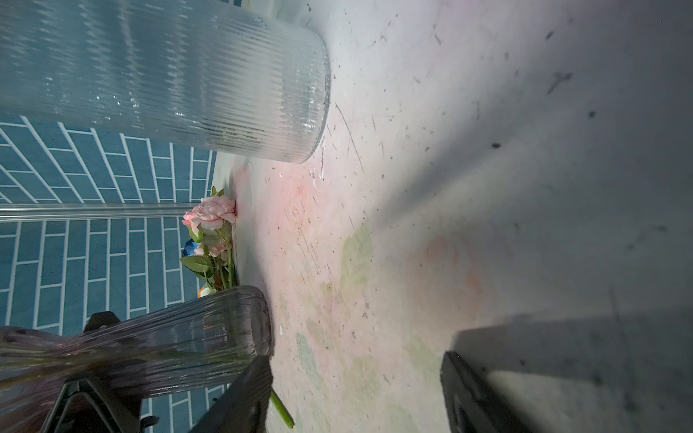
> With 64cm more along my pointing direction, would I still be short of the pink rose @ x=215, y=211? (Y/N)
N
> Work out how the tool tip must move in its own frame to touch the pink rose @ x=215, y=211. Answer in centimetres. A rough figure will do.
Go 23cm left, 8cm down and 31cm forward.
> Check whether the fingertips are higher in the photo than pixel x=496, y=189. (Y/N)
N.
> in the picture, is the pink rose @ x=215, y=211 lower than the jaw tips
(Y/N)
N.
